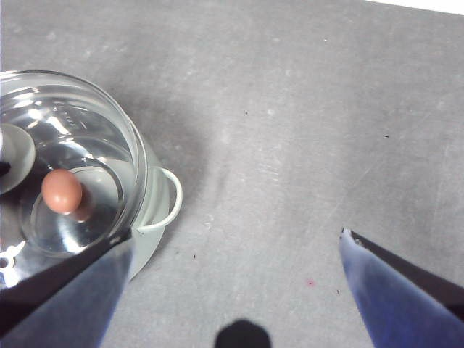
1. Going 400 mm along the direction the fingers point: short of the egg at (61, 188) still?
No
2. Would you say the egg at (61, 188) is left or right of the gripper?
My answer: left.
